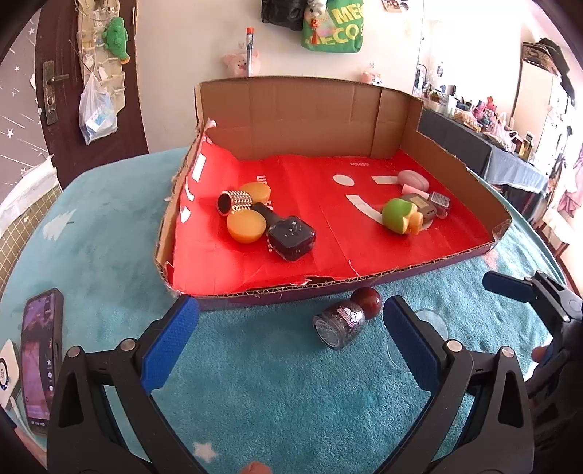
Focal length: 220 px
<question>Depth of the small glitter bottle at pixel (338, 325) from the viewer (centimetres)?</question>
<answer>Around 13.5 centimetres.</answer>
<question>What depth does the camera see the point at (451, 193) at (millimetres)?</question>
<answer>Around 271 millimetres.</answer>
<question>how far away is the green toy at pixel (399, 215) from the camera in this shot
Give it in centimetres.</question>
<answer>Around 21.6 centimetres.</answer>
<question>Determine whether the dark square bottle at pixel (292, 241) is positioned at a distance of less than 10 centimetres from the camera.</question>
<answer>No.</answer>
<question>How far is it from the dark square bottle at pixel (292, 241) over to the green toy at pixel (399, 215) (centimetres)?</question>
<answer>Around 11.9 centimetres.</answer>
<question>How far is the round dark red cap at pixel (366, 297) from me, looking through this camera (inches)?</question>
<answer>Around 6.1 inches.</answer>
